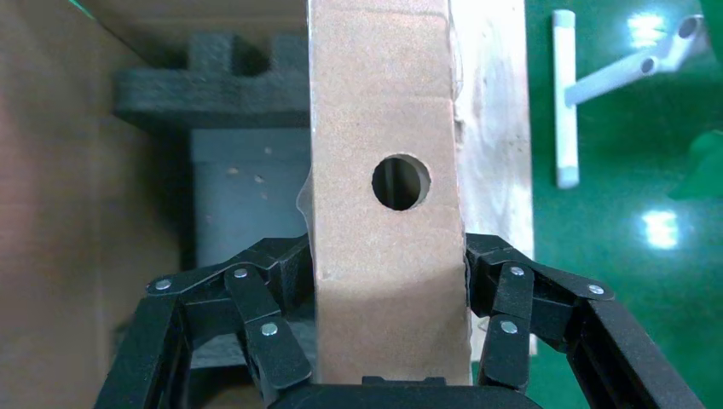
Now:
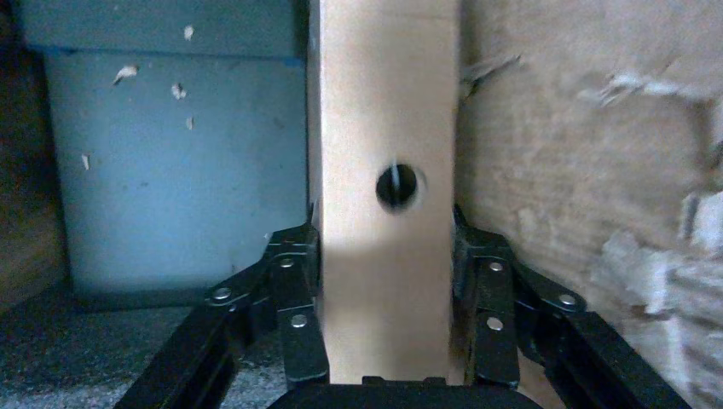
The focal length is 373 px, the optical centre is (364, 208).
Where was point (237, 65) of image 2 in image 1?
[291, 165]
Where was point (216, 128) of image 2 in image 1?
[279, 199]
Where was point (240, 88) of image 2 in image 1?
[292, 177]
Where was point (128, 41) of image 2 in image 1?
[236, 156]
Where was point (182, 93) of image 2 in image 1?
[265, 183]
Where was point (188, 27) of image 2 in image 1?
[267, 148]
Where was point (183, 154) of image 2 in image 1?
[260, 213]
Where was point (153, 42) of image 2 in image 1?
[248, 155]
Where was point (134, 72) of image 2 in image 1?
[236, 171]
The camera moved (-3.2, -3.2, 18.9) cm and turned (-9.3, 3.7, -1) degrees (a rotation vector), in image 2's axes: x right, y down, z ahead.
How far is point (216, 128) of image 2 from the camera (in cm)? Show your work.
In image 1: (279, 199)
Lens distortion: small
Without the rotation = (279, 199) rotated by (9.3, -3.7, 1) degrees = (252, 135)
Shift in x = 252 - 216 = 36 px
Pixels from centre = 252 - 364 = -112 px
Depth = (focal length * move right - pixels from centre * move ahead) / shift = (373 * (-3.2) - (-112) * 18.9) / 36 = (-1193.6 - (-2116.8)) / 36 = 923.2 / 36 = 25.6 cm
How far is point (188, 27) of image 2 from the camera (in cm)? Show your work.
In image 1: (267, 148)
Lens distortion: small
Without the rotation = (267, 148) rotated by (9.3, -3.7, 1) degrees = (238, 80)
Shift in y = 80 - 27 = 53 px
Pixels from centre = 80 - 208 = -128 px
Depth = (focal length * move down - pixels from centre * move ahead) / shift = (373 * (-3.2) - (-128) * 18.9) / 53 = (-1193.6 - (-2419.2)) / 53 = 1225.6 / 53 = 23.1 cm
